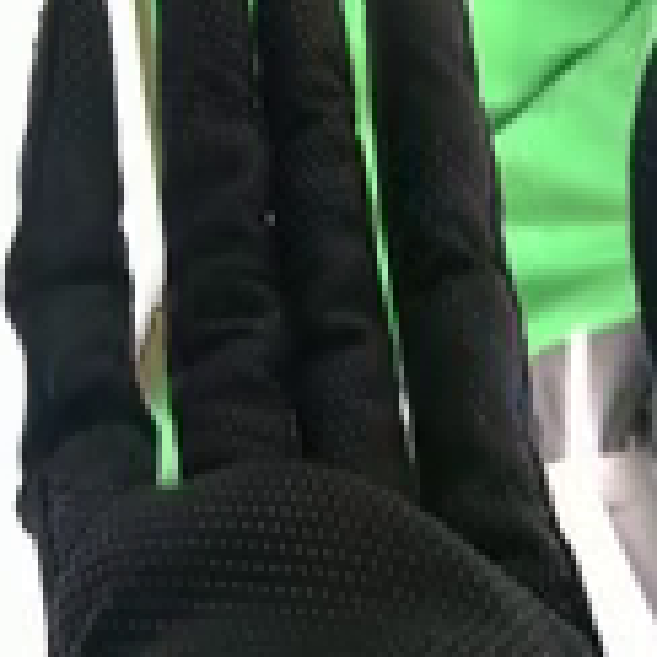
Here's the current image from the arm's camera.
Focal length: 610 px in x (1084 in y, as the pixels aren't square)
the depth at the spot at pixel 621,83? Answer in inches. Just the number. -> 42.7
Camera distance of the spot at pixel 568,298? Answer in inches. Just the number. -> 46.4
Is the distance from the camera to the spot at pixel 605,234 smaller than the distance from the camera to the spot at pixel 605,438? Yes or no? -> yes
